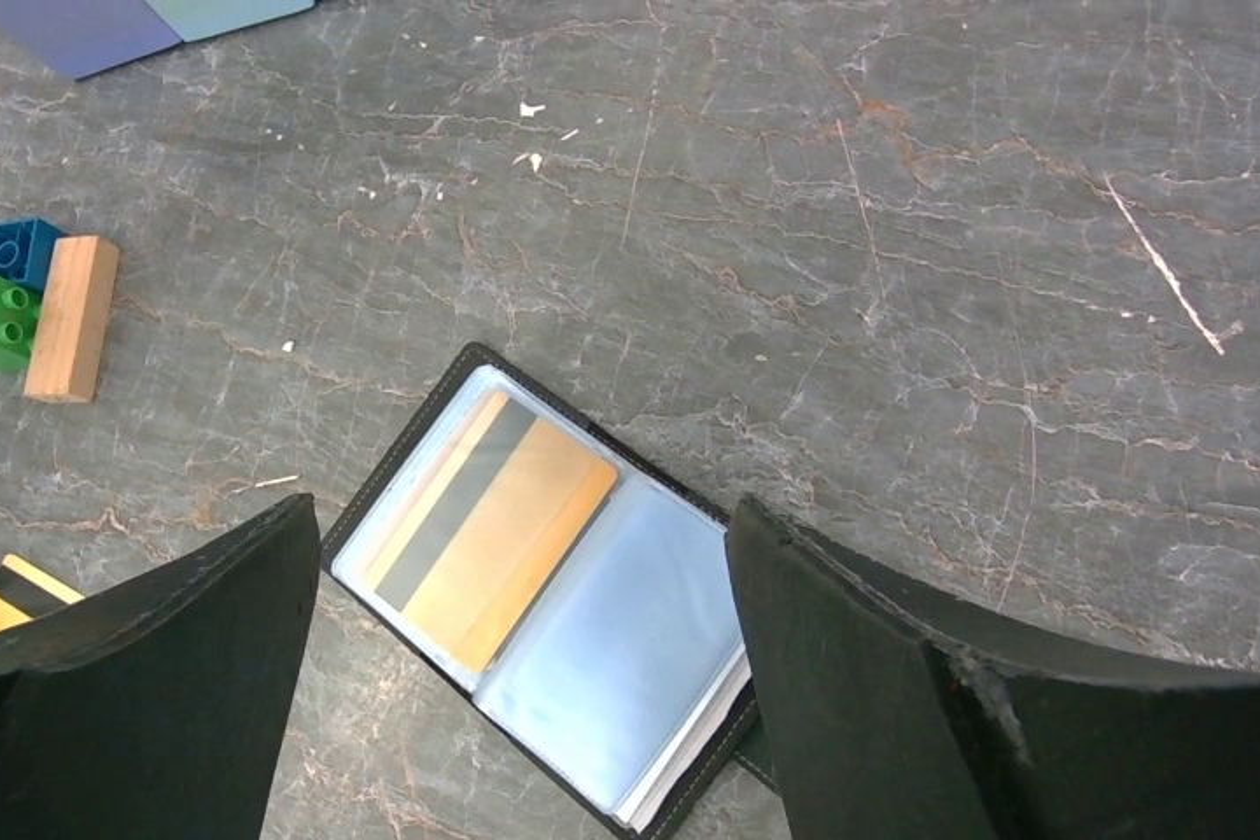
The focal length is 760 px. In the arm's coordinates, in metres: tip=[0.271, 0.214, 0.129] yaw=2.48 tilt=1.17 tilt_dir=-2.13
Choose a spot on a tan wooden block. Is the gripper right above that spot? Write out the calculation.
Tan wooden block: at (83, 263)
Where the gripper would land: (603, 558)
Gap right in the picture ≈ -0.230 m
Gap up in the picture ≈ 0.135 m
Picture right, in the arm's axes = (cos(yaw), sin(yaw)) = (cos(2.48), sin(2.48)) = (-0.789, 0.614)
Picture up, in the arm's axes = (-sin(yaw), cos(yaw)) = (-0.614, -0.789)
Move = gap right · picture right + gap up · picture up = -0.230 · (-0.789, 0.614) + 0.135 · (-0.614, -0.789) = (0.099, -0.248) m
Goal = tip + move = (0.271, 0.214) + (0.099, -0.248) = (0.370, -0.034) m
Distance to move = √(0.099² + (-0.248)²) = 0.267 m
Lined up (within 0.02 m)? 0.267 ≥ 0.02, so no
